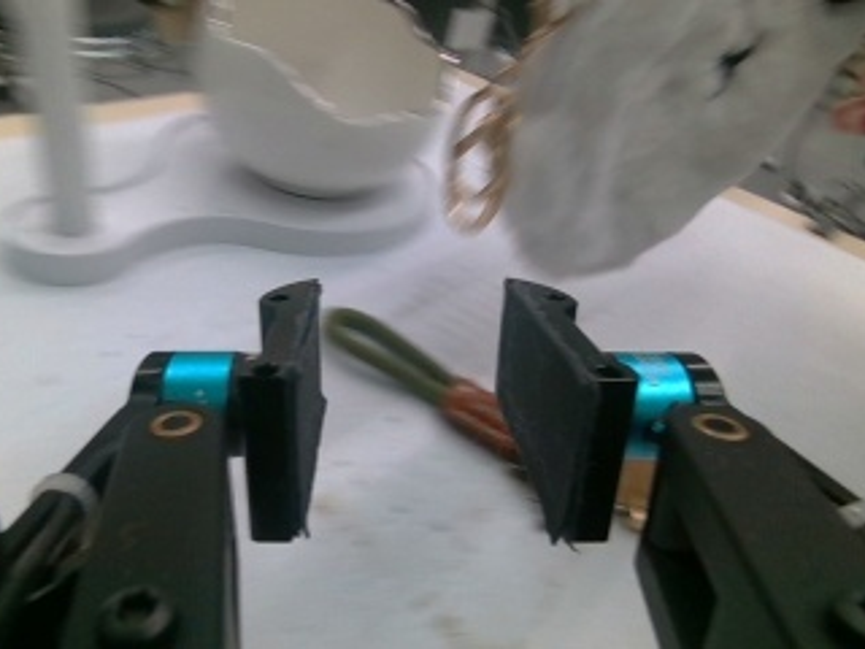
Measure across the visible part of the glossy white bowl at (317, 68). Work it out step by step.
Physical span: about 12.2 cm
Opposite edges: (206, 98), (439, 98)
Apparent span = 439 - 206 = 233 px
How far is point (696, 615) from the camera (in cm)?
6.9
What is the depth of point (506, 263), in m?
0.337
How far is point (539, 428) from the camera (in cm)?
9.8
